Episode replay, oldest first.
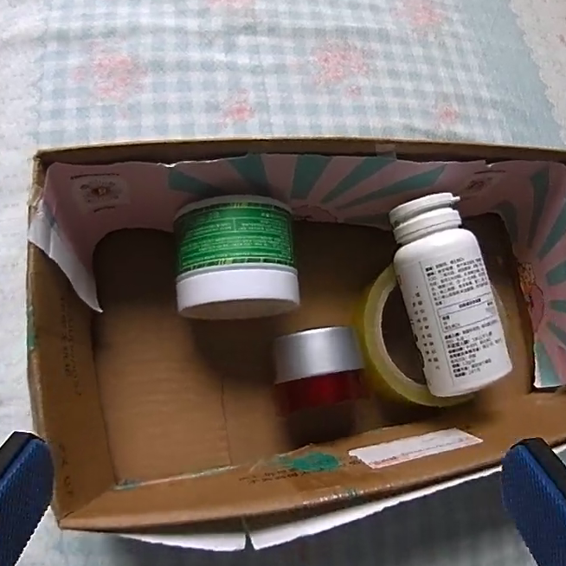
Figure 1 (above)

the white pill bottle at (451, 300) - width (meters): 0.05
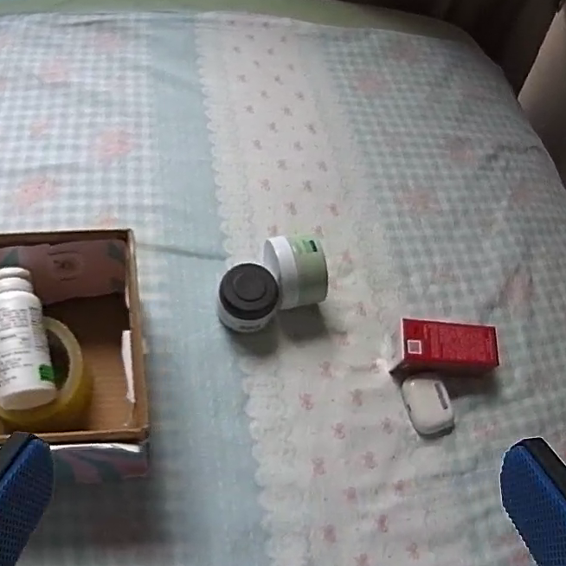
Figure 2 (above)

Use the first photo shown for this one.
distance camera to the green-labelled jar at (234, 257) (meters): 0.27
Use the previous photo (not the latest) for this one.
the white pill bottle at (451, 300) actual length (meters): 0.11
